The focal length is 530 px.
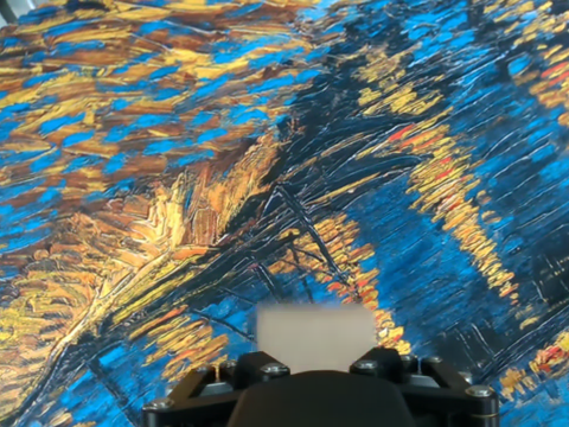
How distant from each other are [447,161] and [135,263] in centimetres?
26.6

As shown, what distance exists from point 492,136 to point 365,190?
0.394 ft

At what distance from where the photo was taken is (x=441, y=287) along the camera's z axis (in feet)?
1.485

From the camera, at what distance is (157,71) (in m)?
0.414

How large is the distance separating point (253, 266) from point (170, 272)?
2.53 inches

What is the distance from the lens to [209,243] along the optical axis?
0.428 metres

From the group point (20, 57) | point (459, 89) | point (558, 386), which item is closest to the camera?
point (20, 57)

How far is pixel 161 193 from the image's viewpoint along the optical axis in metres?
0.421

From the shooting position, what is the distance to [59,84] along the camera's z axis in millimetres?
406

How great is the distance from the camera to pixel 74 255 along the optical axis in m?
0.418

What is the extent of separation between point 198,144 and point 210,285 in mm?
111

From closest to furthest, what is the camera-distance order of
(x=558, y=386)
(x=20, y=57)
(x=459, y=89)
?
(x=20, y=57) < (x=459, y=89) < (x=558, y=386)

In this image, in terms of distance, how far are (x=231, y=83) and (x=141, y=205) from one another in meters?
0.117

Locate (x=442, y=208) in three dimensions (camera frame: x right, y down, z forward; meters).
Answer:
(0.135, -0.005, 0.447)

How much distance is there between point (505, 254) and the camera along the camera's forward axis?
45.7 centimetres

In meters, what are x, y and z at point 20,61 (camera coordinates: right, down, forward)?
(-0.189, -0.109, 0.402)

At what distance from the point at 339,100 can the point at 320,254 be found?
126 millimetres

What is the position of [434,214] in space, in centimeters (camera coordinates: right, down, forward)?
(12.7, 0.0, 44.7)

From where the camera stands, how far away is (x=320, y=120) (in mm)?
431

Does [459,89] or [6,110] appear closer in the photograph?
[6,110]

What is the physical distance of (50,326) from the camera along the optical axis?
0.420m

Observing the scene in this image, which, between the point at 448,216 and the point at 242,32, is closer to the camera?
the point at 242,32

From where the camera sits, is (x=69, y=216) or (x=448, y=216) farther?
(x=448, y=216)
